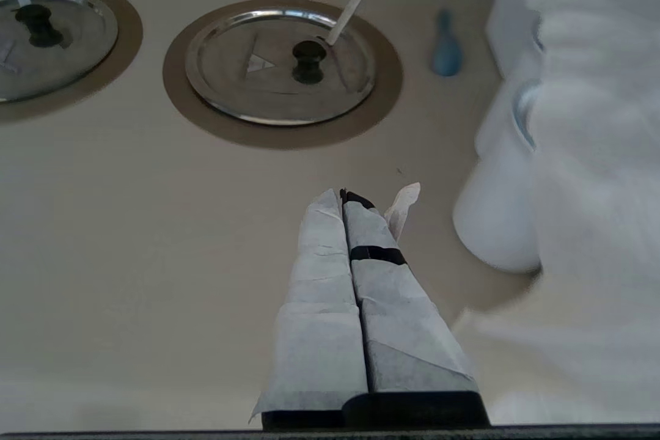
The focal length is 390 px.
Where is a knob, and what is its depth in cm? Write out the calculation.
Location: (309, 52)
Endpoints: (308, 84), (309, 40)
Size in pixels = √((309 - 308)² + (84 - 40)²) = 44 px
Physical size ≈ 5.6 cm
Distance from the camera = focal length × physical size / size in pixels = 390 × 5.6 / 44 = 49.6 cm
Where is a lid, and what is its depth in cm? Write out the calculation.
Location: (268, 74)
Endpoints: (186, 66), (374, 66)
Size in pixels = 374 - 186 = 188 px
Physical size ≈ 24.3 cm
Distance from the camera = focal length × physical size / size in pixels = 390 × 24.3 / 188 = 50.4 cm
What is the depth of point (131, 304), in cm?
32.9
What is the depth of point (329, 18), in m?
0.567
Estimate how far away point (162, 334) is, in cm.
31.6
